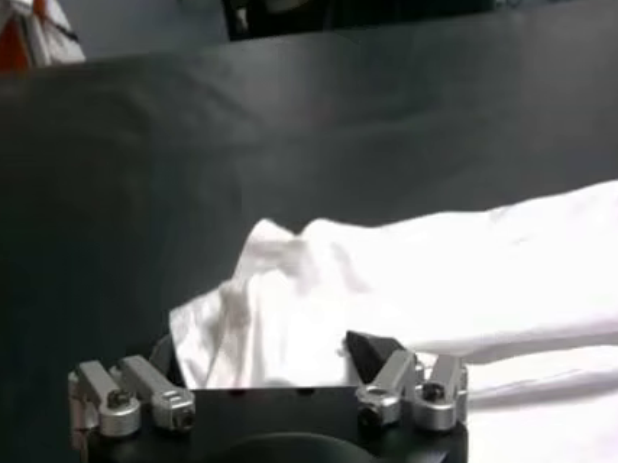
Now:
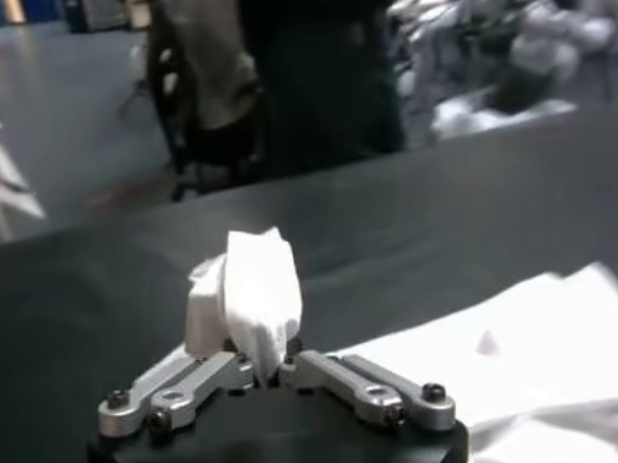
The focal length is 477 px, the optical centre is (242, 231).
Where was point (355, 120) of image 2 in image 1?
[439, 4]
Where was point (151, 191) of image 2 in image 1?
hidden
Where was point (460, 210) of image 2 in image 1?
[560, 76]
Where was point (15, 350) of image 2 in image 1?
[57, 159]
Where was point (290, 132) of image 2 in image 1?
[363, 15]
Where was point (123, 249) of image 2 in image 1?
[175, 81]
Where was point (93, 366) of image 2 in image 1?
[134, 180]
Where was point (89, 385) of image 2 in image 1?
[128, 195]
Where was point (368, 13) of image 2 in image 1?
out of view
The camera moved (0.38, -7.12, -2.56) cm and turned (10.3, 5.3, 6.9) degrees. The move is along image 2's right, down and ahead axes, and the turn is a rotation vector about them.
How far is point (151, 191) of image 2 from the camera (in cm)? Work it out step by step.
Match in image 1: hidden, so can't triangulate
Depth ≈ 228.7 cm
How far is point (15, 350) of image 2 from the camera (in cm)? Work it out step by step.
Match in image 1: (57, 159)
Lens distortion: small
Corrected for the turn = (57, 159) rotated by (-10.3, -5.3, -6.9) degrees = (3, 270)
Shift in y = 270 - 350 = -80 px
Pixels from centre = 270 - 231 = 39 px
Depth = (focal length * move down - pixels from centre * move ahead) / shift = (477 * (-7.12) - 39 * (-2.56)) / (-80) = (-3396.24 - (-99.84)) / (-80) = -3296.4 / (-80) = 41.2 cm
